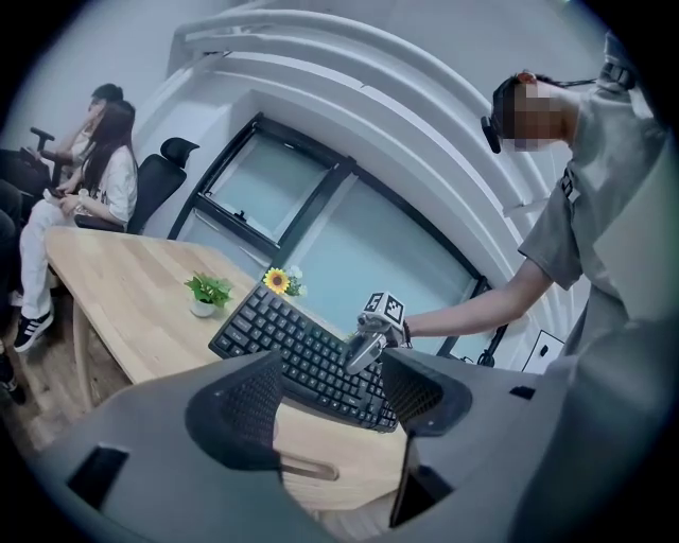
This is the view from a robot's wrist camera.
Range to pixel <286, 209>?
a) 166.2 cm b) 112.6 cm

b

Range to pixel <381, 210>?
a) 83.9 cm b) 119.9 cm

b

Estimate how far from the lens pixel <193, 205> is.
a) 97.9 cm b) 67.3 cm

a

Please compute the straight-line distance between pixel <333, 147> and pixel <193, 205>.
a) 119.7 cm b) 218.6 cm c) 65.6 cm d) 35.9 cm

a

